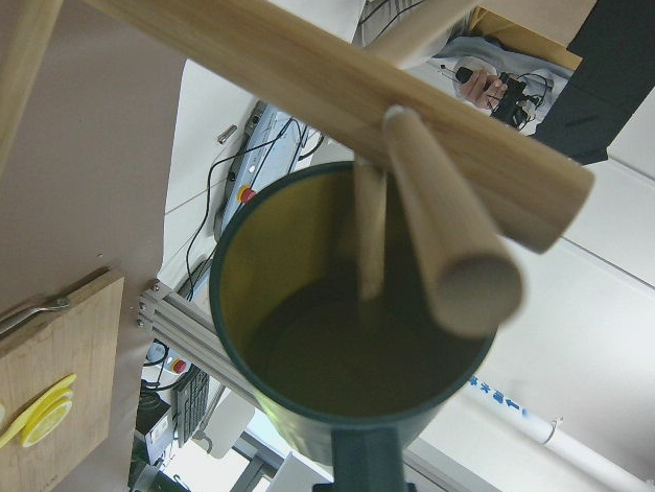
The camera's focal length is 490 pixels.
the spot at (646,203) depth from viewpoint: 2144 mm.
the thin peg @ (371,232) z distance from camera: 143 mm.
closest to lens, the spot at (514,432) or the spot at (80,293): The spot at (80,293).
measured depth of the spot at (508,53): 1251 mm.
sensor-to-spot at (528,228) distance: 116 mm.
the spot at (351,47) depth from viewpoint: 125 mm.
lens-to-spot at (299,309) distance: 181 mm.
